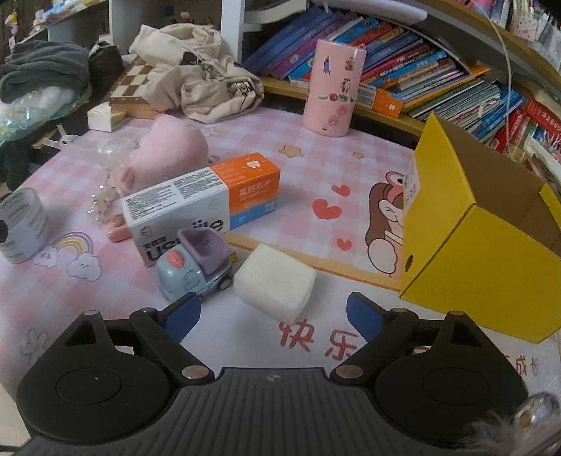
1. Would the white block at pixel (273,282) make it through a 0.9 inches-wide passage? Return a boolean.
False
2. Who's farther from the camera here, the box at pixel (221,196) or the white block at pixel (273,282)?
box
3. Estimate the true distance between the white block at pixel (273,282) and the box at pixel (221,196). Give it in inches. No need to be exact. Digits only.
3
